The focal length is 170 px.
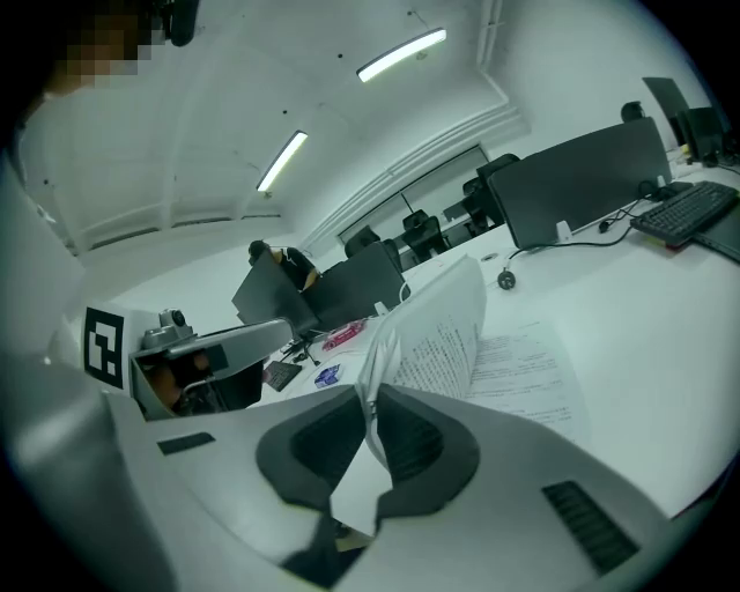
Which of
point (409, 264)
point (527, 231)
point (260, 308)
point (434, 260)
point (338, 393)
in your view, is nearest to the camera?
point (338, 393)

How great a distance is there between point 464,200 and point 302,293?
2.564 meters

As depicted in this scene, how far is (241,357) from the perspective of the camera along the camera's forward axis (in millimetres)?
114

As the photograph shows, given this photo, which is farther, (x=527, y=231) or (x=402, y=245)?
(x=402, y=245)

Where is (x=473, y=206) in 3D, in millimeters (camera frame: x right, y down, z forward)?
(1460, -1309, 2167)

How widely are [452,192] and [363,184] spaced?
1693 mm

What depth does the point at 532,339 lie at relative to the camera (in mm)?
196

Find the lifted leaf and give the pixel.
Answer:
(445,331)

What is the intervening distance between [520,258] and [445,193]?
3286 millimetres

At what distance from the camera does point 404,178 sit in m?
2.792

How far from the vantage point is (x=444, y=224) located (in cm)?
287.6

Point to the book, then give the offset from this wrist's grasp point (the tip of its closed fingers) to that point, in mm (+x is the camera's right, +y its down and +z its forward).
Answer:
[522,376], offset (190, 44, 58)

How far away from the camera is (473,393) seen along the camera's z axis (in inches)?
7.51

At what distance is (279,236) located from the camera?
12.330 ft

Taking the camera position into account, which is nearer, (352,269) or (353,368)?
(353,368)

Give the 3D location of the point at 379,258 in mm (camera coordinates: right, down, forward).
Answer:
(25, -130, 583)

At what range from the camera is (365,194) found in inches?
116.41

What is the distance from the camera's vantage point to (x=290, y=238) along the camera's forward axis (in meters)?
4.002

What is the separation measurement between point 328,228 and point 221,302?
2.518m
